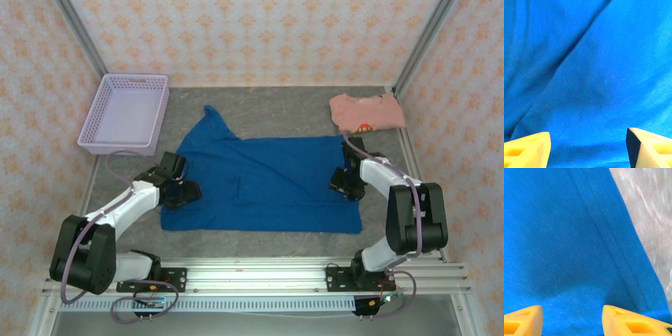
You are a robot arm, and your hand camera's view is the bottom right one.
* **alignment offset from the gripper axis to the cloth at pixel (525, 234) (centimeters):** left 3.0, up 4.4
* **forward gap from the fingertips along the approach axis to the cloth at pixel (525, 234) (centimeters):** 2.1
